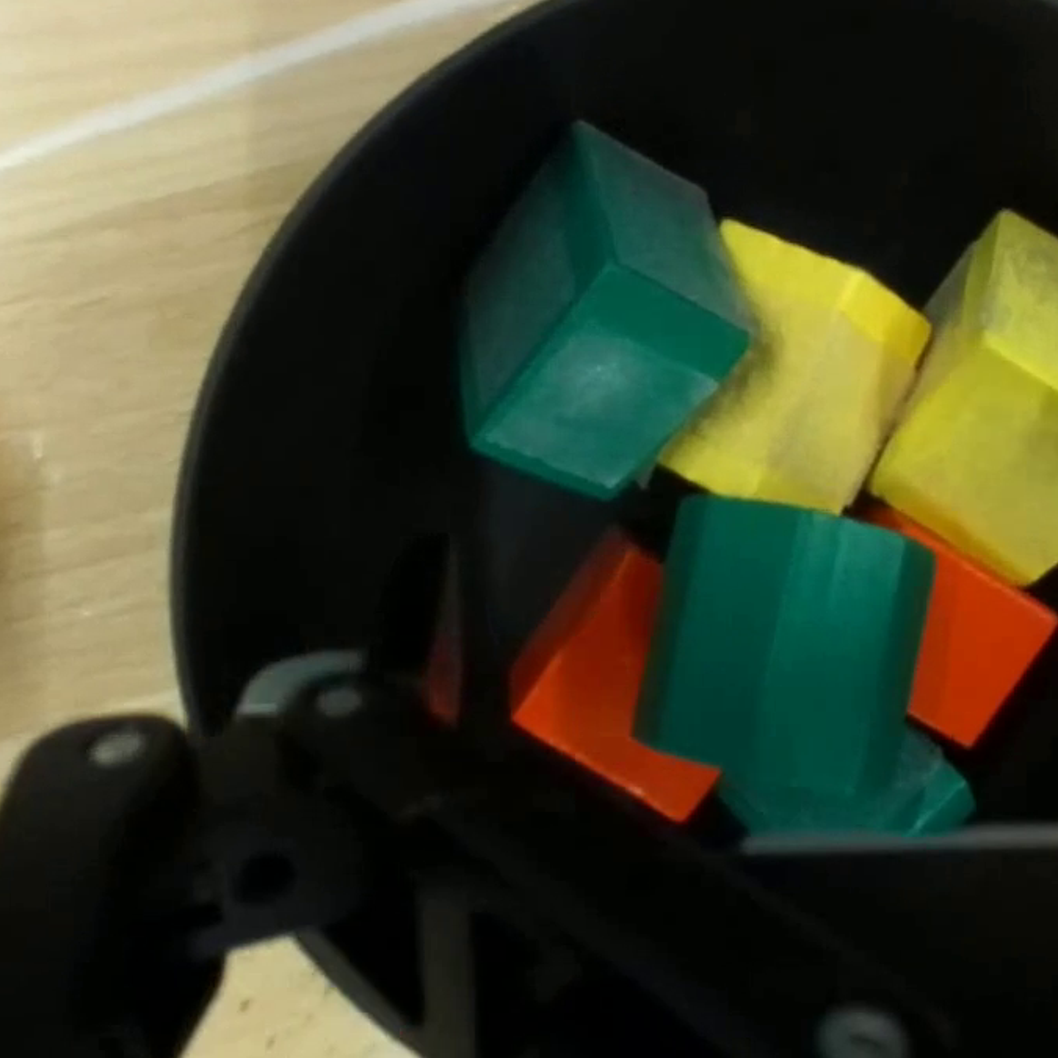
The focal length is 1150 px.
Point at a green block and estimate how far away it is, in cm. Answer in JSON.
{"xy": [604, 306], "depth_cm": 15.2}
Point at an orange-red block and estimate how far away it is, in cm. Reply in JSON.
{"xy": [576, 677], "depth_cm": 19.0}
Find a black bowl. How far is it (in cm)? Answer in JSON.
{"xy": [883, 97], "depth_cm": 17.2}
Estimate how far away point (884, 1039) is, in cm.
6.7
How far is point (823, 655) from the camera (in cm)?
16.4
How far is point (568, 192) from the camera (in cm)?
16.3
